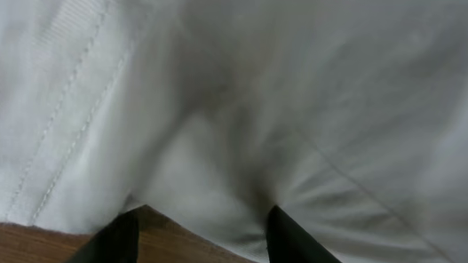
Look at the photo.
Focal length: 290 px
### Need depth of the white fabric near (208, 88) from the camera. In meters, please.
0.082 m

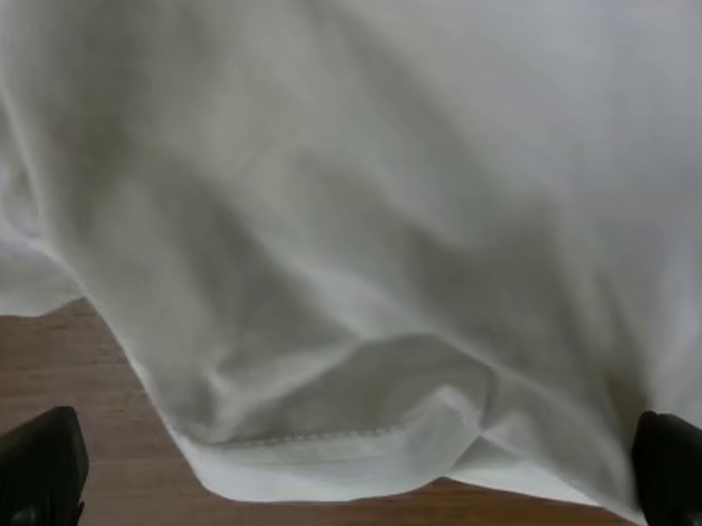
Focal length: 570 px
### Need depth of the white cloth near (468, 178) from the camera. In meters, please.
0.104 m

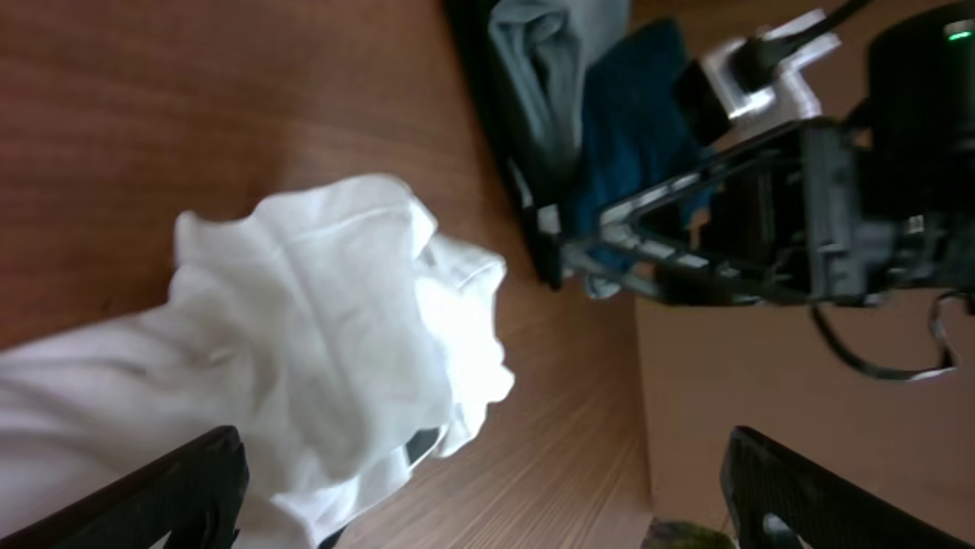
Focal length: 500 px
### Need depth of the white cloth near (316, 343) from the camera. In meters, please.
0.193 m

